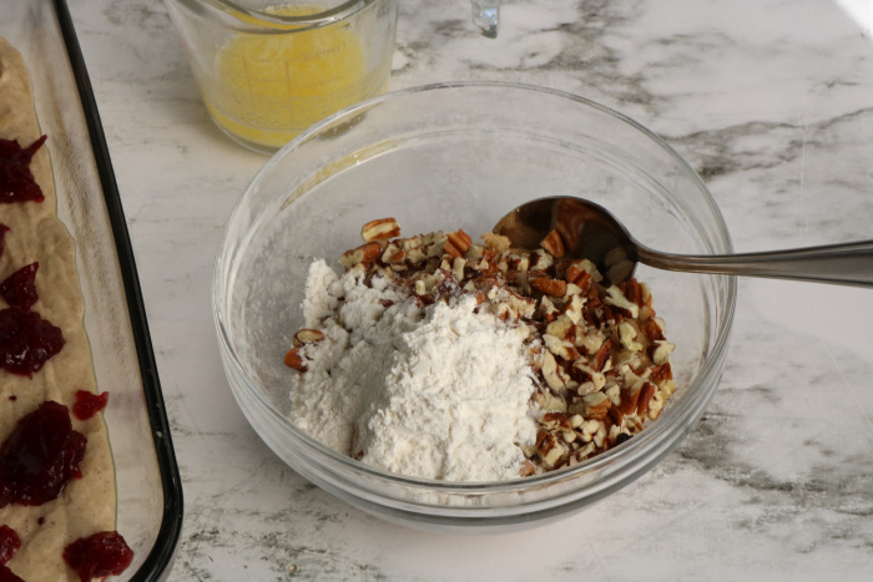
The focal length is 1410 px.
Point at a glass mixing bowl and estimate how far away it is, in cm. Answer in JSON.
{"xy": [472, 195], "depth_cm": 58.0}
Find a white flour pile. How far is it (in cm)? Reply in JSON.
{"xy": [413, 383], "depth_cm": 46.9}
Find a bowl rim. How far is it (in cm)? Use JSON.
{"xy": [508, 485], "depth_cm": 43.8}
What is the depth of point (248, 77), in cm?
57.5
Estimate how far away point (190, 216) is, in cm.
59.1
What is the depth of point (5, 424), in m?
0.525
